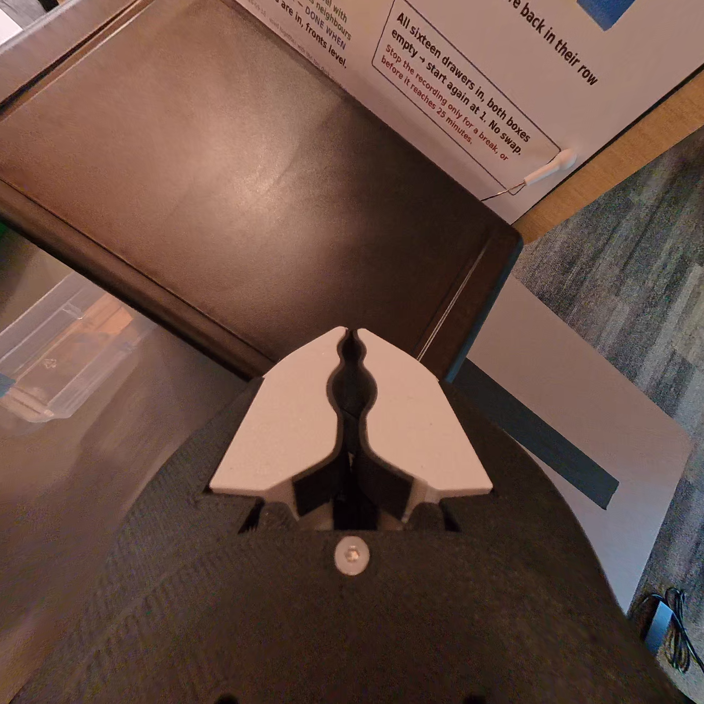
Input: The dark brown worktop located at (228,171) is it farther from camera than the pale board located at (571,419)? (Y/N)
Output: N
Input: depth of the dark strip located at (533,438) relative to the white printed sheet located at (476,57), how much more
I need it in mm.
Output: 245mm
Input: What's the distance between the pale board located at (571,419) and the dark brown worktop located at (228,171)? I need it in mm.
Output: 503mm
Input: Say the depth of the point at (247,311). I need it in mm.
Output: 139mm
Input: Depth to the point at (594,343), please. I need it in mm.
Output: 1336mm
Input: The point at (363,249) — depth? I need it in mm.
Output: 156mm
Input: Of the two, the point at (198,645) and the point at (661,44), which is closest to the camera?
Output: The point at (198,645)
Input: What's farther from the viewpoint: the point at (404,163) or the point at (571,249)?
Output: The point at (571,249)
